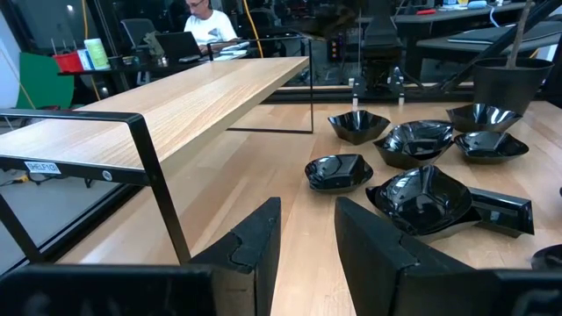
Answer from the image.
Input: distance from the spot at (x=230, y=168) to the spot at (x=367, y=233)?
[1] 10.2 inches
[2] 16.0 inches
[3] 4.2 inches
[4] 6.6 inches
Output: 2
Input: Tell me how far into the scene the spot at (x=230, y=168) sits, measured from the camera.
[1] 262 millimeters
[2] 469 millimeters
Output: 2
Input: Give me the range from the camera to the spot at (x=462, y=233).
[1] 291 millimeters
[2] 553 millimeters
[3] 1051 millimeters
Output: 1
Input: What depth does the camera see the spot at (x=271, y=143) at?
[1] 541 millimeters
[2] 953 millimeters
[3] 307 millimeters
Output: 1
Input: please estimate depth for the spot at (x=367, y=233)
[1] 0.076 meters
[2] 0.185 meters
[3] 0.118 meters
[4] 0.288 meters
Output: 1
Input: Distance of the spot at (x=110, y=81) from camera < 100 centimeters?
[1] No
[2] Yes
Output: 1
